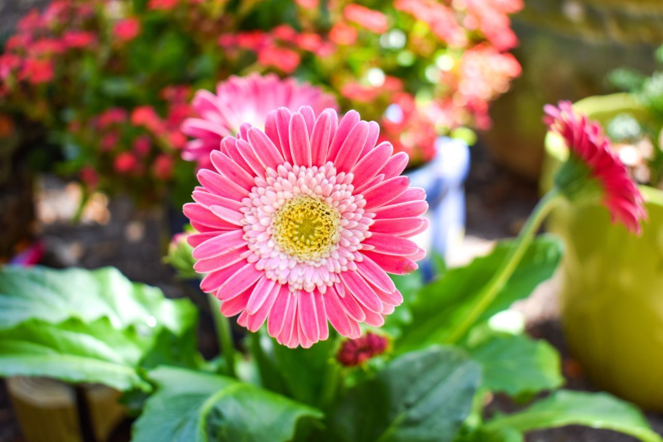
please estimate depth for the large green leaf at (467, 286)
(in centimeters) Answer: 44.0 cm.
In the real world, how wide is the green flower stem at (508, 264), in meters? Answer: 0.006 m.
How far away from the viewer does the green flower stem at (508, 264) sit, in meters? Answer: 0.398 m.
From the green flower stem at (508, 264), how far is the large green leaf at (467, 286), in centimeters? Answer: 4.5 cm.
